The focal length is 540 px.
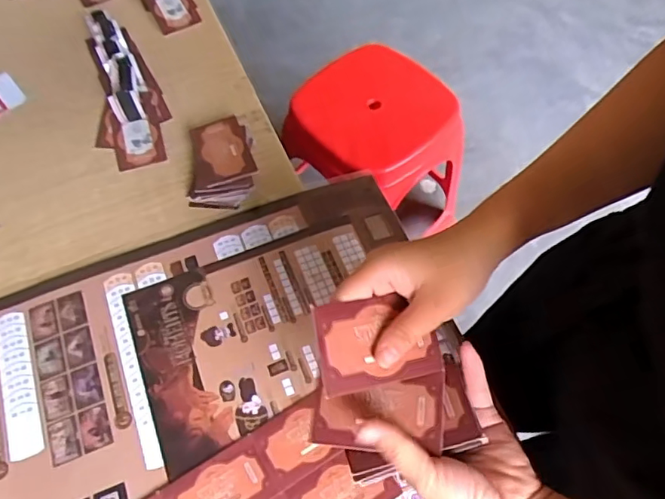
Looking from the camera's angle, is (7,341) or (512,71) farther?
(512,71)

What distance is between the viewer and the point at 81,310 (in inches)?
20.74

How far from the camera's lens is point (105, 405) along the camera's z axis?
1.585 feet

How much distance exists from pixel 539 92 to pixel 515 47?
7.87 inches

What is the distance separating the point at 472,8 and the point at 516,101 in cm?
43.2

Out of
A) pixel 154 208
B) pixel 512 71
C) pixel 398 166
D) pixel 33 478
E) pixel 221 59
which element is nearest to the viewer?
pixel 33 478

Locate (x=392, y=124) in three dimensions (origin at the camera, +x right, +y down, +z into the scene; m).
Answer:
(0.115, -0.239, 1.037)

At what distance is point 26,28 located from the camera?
739 millimetres

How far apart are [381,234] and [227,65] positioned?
0.308 m

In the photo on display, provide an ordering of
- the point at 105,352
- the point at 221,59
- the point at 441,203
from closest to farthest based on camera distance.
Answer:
the point at 105,352, the point at 221,59, the point at 441,203

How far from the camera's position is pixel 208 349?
507mm

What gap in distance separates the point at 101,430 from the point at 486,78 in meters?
1.677

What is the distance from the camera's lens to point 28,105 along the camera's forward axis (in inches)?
26.28

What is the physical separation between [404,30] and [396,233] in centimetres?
154.0

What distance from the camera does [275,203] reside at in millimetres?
583

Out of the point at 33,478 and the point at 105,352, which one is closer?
the point at 33,478

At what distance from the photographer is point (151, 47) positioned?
2.330ft

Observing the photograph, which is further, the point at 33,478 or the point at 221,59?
the point at 221,59

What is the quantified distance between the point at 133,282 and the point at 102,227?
78 mm

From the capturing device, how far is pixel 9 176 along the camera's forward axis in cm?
61.2

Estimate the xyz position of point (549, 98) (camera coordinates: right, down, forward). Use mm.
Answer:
(698, -487, 1748)

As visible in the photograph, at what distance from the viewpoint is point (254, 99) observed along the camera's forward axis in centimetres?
65.7

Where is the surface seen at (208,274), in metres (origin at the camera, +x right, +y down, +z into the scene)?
(-0.124, 0.025, 0.542)
